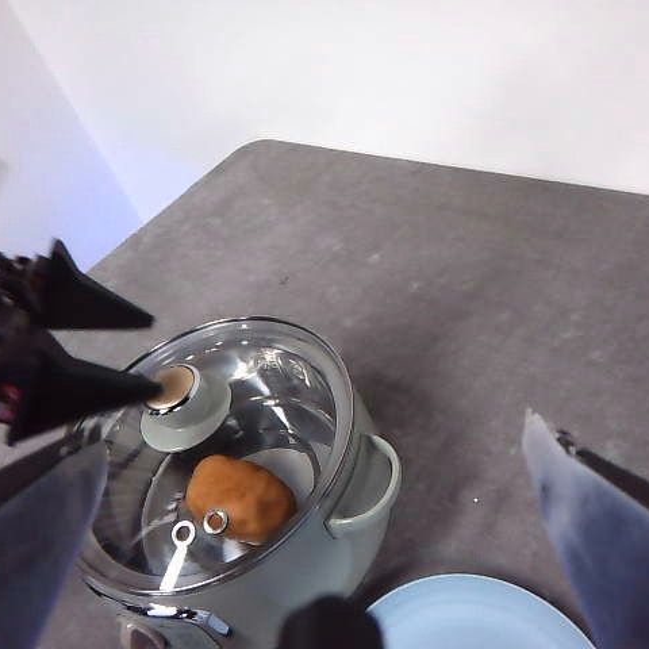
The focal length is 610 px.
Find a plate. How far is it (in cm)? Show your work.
Location: (465, 611)
Edges: (369, 611), (559, 611)
Size in the image = 559 - 369 = 190 px
True size ≈ 13.0 cm
Depth = focal length × true size / size in the image = 610 × 13.0 / 190 = 41.7 cm
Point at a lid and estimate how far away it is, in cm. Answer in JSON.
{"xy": [281, 379], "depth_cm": 53.6}
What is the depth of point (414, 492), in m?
0.525
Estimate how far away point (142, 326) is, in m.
0.427
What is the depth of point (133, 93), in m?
1.253
